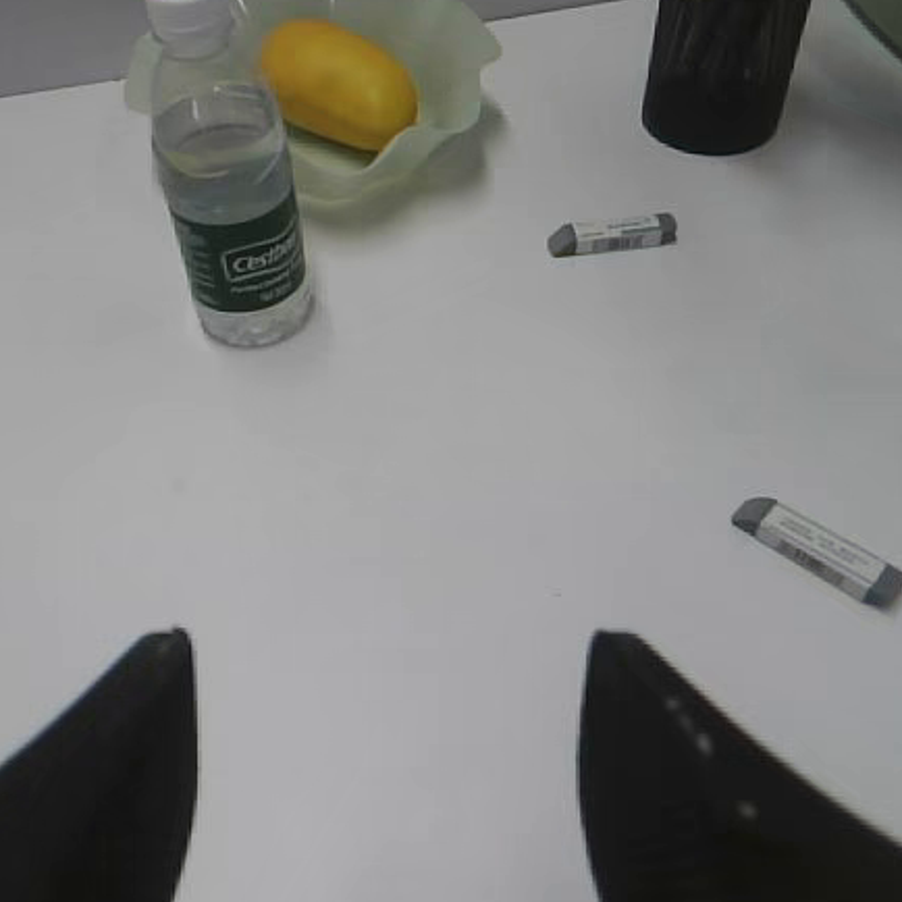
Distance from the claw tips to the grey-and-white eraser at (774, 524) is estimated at 332 millimetres.
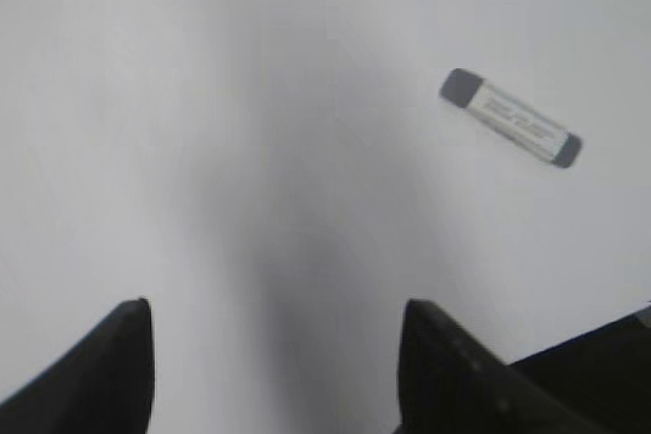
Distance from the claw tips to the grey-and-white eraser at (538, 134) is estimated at 198 millimetres.
